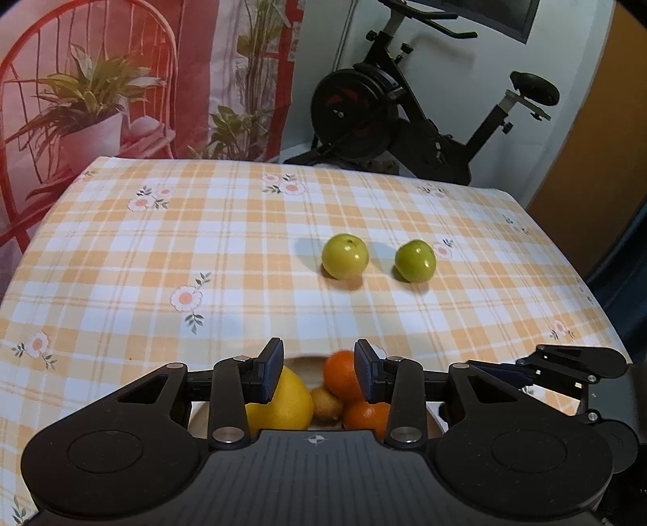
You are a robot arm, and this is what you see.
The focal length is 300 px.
[INFO] shallow cream bowl (x, y): (301,360)
[INFO] the larger yellow citrus depth from viewpoint: 16.6 cm.
[INFO] closest to lens, the surface at (88,422) or the surface at (255,262): The surface at (88,422).
[INFO] camera range to the checked orange-and-white floral tablecloth at (162,263): 28.6 cm.
[INFO] closest to lens, the surface at (225,152) or the surface at (320,256): The surface at (320,256).
